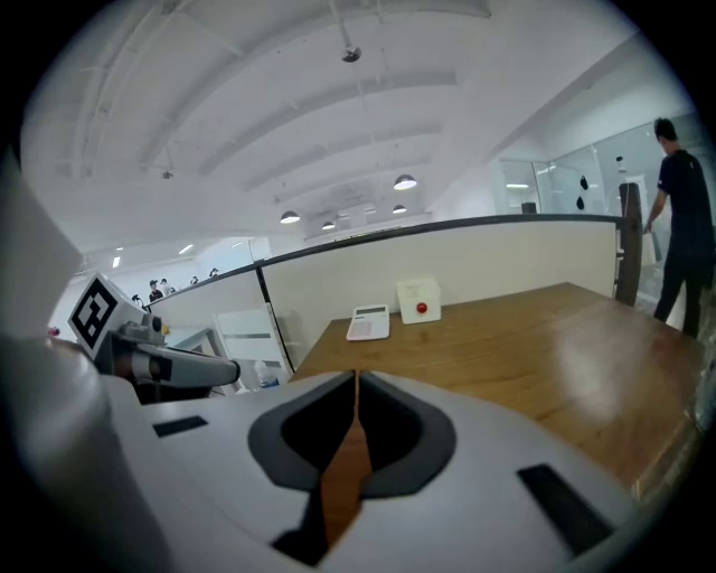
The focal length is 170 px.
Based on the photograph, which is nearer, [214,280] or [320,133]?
[214,280]

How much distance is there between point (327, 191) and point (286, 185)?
110.8 cm

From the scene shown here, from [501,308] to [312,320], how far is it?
65.6cm

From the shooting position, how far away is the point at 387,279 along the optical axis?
551mm

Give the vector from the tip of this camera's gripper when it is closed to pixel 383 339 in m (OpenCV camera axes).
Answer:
(0.067, 0.085, 0.322)

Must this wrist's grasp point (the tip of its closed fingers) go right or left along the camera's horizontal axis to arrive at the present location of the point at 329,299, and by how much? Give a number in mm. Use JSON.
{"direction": "left", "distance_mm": 104}

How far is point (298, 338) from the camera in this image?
67.2 centimetres

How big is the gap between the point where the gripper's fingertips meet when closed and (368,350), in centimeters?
30.5

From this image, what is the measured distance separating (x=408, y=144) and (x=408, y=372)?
14.582 ft

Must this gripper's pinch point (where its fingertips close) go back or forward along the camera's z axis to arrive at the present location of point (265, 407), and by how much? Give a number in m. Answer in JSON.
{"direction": "back", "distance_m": 0.048}

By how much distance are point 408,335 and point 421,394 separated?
0.37 meters

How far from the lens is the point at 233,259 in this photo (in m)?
4.62

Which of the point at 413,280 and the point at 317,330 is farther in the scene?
the point at 317,330

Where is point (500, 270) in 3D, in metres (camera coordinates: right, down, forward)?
(0.477, -0.057, 0.476)

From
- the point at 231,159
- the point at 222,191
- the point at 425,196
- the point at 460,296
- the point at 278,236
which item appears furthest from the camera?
the point at 278,236

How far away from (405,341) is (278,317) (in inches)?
20.94

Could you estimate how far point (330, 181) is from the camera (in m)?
4.02

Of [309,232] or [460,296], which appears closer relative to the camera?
[460,296]

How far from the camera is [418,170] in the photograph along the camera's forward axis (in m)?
3.69

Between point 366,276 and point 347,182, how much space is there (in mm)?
4516

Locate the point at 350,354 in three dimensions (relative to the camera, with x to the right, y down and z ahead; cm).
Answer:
(-2.3, 16.3, 39.4)

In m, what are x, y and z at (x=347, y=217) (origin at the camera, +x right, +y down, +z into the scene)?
(-0.391, -2.148, 4.993)

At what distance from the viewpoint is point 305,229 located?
519.4 centimetres

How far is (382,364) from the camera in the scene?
1.109ft

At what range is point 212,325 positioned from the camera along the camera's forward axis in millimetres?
782

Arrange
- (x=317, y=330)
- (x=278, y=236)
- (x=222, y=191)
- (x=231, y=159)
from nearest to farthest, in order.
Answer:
(x=317, y=330), (x=231, y=159), (x=222, y=191), (x=278, y=236)

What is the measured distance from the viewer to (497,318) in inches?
15.13
